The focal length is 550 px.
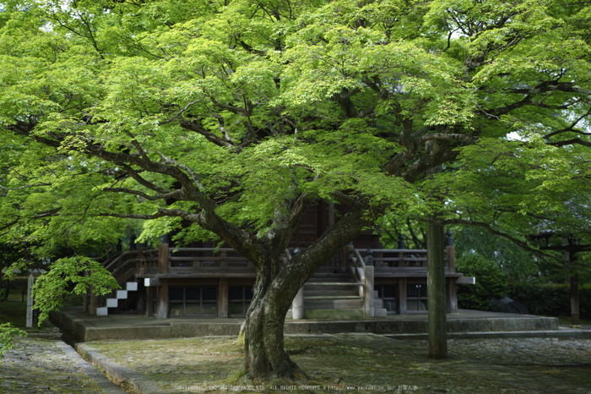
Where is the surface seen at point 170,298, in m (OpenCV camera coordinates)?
(-4.31, 3.50, 18.77)

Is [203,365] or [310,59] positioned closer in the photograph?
[310,59]

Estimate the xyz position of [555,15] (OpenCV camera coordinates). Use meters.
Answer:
(5.11, -3.56, 10.73)

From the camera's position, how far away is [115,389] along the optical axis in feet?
30.6

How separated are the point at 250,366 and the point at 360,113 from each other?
631 cm

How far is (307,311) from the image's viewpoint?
18.1 meters

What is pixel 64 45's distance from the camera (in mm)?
10500

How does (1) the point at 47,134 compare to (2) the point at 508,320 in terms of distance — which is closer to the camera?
(1) the point at 47,134

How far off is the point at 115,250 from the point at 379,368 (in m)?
17.9

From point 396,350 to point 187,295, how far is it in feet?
26.6

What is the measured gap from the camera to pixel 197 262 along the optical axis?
18719 mm

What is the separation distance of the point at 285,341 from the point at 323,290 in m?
4.96

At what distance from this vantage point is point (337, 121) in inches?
470

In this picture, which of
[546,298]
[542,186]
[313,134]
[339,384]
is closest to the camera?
[542,186]

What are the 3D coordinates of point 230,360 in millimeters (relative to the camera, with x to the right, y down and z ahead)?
(-1399, 3538, 11812)

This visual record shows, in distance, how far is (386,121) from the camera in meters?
13.4

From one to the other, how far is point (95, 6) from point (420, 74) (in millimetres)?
8946

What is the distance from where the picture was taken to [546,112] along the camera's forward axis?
12.6 m

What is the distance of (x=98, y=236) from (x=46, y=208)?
1543 mm

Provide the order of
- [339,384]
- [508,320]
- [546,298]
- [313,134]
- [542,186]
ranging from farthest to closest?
[546,298] > [508,320] > [313,134] > [339,384] > [542,186]

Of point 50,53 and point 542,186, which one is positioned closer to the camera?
point 542,186

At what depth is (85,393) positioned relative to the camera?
903cm

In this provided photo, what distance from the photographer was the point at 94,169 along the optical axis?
10.3m
